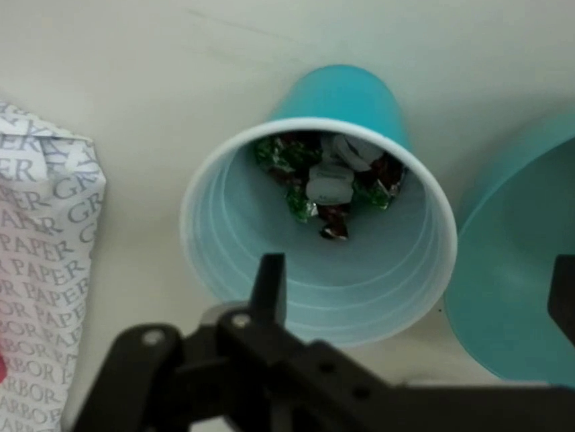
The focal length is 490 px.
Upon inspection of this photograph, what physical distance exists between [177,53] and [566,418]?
0.241 meters

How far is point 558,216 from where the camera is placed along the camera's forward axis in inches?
10.75

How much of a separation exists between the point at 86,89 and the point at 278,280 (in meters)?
0.200

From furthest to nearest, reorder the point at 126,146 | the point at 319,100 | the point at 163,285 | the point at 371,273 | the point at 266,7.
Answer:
the point at 163,285
the point at 126,146
the point at 266,7
the point at 371,273
the point at 319,100

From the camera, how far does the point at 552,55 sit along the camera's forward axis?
23.2 centimetres

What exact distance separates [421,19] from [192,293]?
23.1 cm

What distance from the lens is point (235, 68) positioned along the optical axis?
0.261 metres

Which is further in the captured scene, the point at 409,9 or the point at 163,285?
the point at 163,285

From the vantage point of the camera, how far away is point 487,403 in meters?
0.088

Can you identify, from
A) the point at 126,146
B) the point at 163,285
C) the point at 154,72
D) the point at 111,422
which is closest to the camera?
the point at 111,422

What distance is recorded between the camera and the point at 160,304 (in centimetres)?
36.3

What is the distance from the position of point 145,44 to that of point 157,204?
0.097 m

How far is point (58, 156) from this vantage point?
0.279 meters

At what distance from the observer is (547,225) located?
0.277 m

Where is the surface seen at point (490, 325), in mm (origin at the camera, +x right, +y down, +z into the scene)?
(115, 62, 272)

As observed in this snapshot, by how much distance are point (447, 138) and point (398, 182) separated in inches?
2.00

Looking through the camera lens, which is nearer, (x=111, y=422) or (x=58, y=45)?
(x=111, y=422)

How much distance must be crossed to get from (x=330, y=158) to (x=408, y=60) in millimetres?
66

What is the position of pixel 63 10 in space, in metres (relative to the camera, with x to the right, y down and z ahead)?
(-0.114, -0.105, 0.263)

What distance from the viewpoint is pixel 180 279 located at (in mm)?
347

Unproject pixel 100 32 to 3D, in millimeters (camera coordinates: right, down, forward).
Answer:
(-97, -95, 265)

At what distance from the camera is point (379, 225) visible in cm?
23.9
